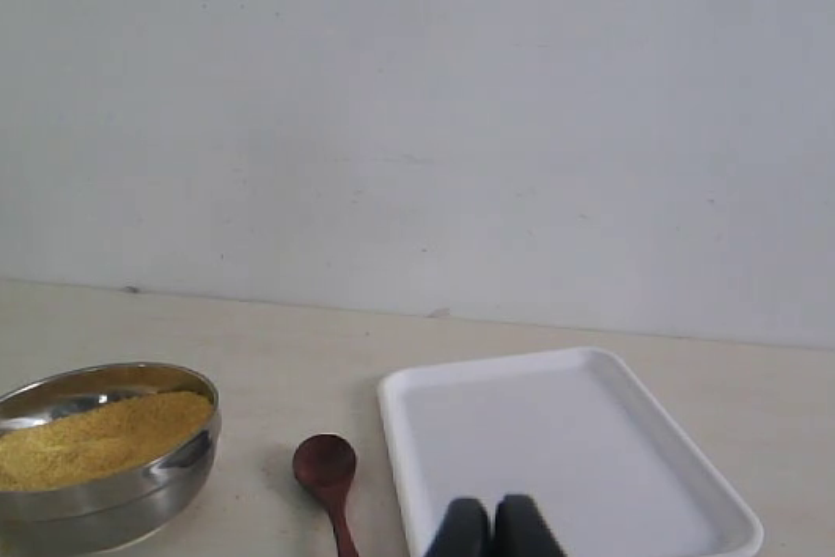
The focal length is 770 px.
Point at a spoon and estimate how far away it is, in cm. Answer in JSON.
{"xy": [323, 460], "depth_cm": 50.4}
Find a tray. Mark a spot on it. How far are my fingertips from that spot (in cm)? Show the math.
Where the fingertips would meet: at (493, 550), depth ≈ 12.0 cm
Tray: at (565, 428), depth ≈ 55.9 cm
Forward = object depth − fingertip depth = 55.9 − 12.0 = 43.9 cm
Right of the fingertips ≈ 5.0 cm
Down from the fingertips ≈ 2.9 cm
Total distance = √(forward² + right² + down²) = √(43.9² + 5.0² + 2.9²) = 44.3 cm
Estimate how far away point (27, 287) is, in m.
0.82
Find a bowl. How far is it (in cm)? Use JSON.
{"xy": [99, 515], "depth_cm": 40.4}
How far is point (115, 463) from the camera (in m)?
0.45
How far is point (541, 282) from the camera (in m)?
0.70
